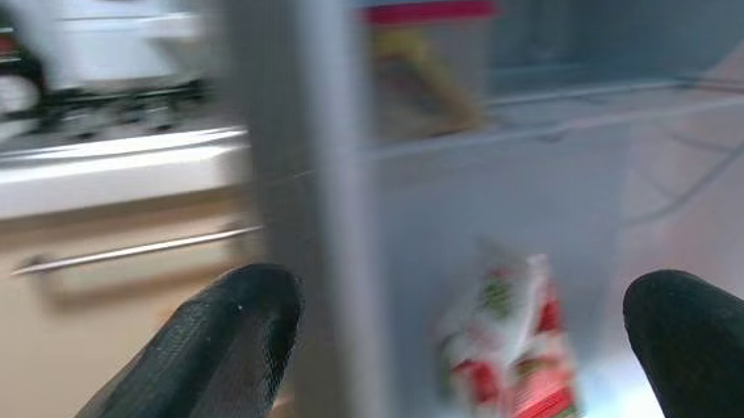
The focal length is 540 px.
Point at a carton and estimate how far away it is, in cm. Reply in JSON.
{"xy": [511, 359], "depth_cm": 32.0}
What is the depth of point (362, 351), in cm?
18.9
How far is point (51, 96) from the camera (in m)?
0.870
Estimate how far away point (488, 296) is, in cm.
34.0
